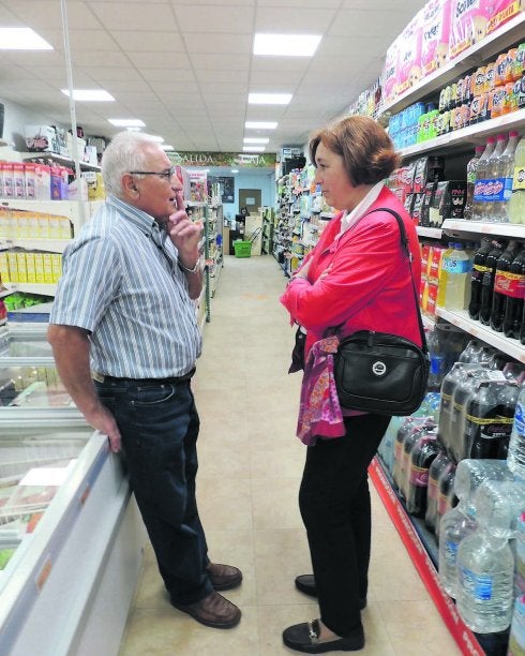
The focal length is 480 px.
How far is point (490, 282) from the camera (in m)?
2.15
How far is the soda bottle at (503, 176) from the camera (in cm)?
207.4
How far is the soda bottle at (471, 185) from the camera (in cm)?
240.4
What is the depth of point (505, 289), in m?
2.03
